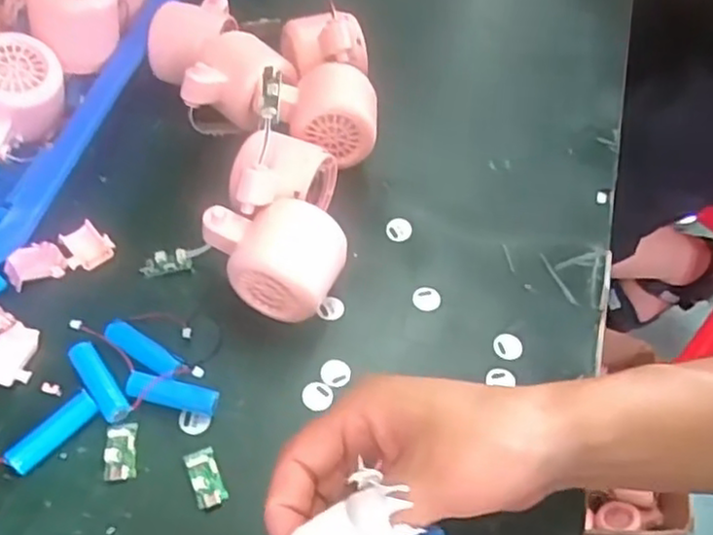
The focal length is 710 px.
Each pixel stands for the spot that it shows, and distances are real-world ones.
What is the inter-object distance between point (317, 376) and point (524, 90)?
11.31 inches

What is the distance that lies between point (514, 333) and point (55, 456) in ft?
0.859

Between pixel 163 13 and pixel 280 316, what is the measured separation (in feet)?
0.824

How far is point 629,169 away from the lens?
0.731 m

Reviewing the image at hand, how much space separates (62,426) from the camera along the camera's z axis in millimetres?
365

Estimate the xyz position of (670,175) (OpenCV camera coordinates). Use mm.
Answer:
(324, -95, 727)

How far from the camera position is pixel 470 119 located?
52.7cm

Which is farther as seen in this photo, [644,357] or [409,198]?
[644,357]

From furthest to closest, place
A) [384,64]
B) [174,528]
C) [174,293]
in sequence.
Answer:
[384,64]
[174,293]
[174,528]

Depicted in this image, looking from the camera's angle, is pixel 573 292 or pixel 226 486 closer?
pixel 226 486

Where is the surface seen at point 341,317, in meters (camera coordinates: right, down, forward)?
(-0.009, 0.030, 0.426)

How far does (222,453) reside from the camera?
0.371 meters

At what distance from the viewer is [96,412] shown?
1.217 feet

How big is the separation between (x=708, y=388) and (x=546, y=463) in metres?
0.090

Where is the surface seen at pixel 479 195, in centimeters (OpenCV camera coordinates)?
(8.7, -5.2, 50.3)

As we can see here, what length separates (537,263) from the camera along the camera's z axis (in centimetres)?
45.1

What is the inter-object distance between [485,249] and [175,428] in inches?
8.82

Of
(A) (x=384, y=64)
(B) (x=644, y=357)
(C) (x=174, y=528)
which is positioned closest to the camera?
(C) (x=174, y=528)

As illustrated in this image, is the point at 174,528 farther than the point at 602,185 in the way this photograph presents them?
No

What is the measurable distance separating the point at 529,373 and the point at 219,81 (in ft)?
0.894

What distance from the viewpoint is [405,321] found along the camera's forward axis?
0.425 metres

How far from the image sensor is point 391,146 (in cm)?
51.9

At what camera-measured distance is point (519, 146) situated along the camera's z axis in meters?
0.509
